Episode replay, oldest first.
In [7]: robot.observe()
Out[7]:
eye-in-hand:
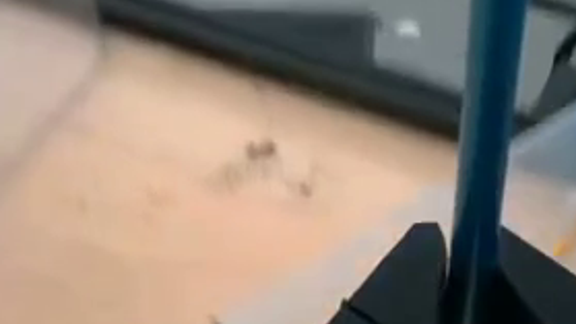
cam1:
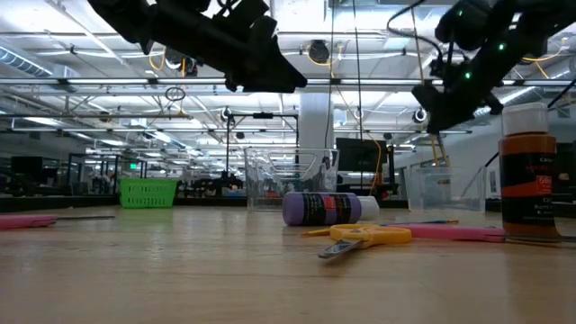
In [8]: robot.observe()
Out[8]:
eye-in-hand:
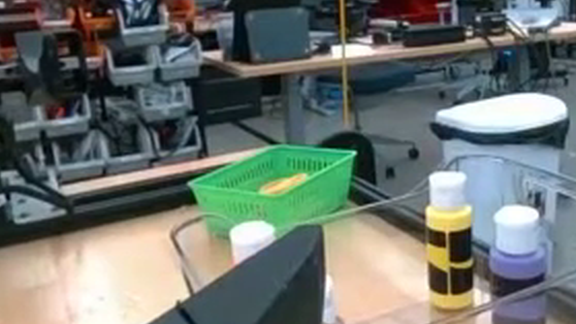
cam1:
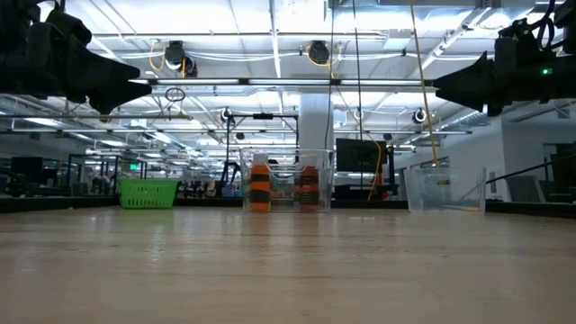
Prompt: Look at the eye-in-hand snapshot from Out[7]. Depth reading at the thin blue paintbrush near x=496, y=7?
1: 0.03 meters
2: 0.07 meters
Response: 2

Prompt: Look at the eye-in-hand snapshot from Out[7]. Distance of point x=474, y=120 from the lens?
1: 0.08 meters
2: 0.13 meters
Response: 1

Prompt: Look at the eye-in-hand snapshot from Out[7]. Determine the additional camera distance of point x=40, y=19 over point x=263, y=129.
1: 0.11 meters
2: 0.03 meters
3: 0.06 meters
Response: 3

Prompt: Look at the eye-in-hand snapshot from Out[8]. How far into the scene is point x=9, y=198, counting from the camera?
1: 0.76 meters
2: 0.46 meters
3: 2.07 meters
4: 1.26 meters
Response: 1

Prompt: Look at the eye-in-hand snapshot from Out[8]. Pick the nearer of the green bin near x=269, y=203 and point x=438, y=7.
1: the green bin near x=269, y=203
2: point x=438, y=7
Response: 1

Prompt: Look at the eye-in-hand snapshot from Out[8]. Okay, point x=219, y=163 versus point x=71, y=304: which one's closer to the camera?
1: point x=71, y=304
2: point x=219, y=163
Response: 1

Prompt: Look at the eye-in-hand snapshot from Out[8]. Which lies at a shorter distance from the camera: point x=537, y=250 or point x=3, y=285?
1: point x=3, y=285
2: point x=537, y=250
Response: 2

